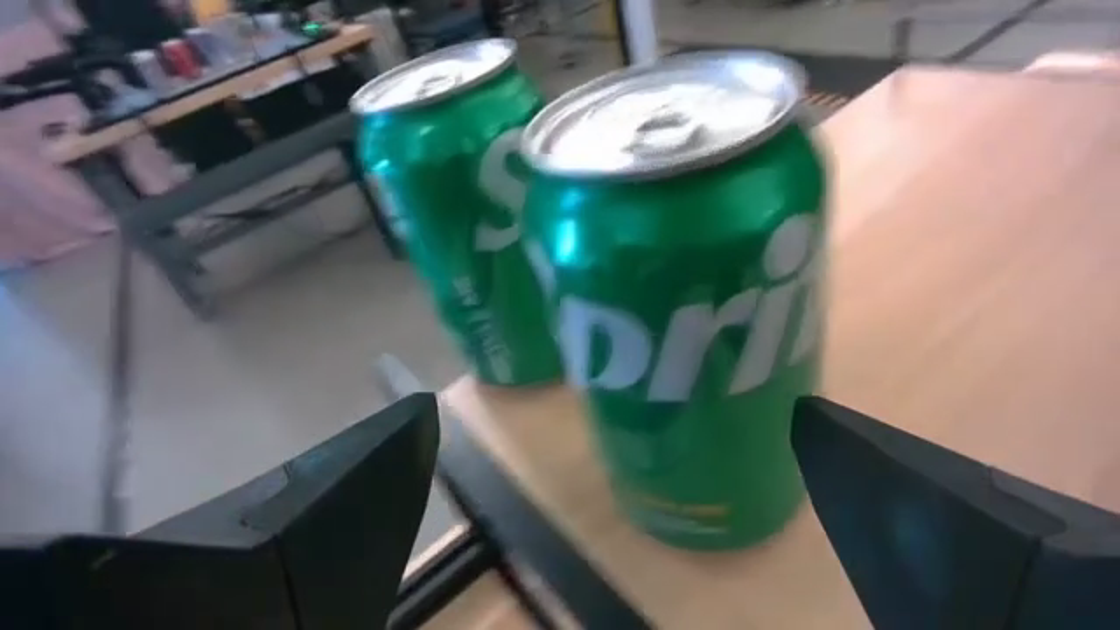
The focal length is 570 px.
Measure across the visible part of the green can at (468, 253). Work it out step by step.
True size ≈ 12.5 cm
Opposite edges: (439, 50), (488, 382)
Apparent size = √((488 - 439)² + (382 - 50)²) = 336 px
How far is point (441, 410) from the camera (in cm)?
23.6
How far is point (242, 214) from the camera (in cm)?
252.5
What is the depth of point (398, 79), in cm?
18.4
